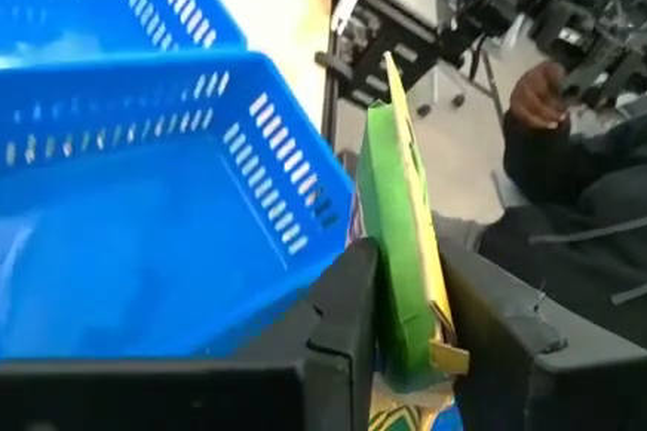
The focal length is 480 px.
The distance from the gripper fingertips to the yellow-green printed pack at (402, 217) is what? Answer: About 0.016 m.
